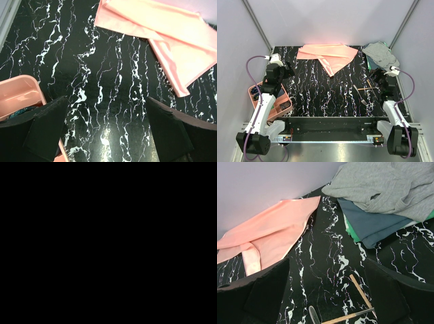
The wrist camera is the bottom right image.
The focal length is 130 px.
> Q: lateral offset of the green cloth located at (352, 234) from the end effector's fingertips. Answer in inches. Reply in plain English.
I'd say 2.7 inches to the right.
> Robot, how far forward along the approach axis is the green cloth located at (352, 234) from your fingertips? Answer in inches. Reply in plain English.
About 6.0 inches along the axis.
